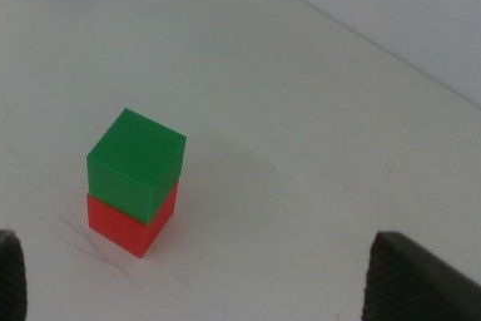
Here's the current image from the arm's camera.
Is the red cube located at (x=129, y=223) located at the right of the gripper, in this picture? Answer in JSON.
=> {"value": false}
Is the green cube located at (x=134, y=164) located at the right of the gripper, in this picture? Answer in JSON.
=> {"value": false}
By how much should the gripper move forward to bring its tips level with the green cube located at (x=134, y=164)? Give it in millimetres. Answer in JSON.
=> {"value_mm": 243}
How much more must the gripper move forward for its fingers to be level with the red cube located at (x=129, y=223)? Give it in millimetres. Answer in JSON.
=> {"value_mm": 259}
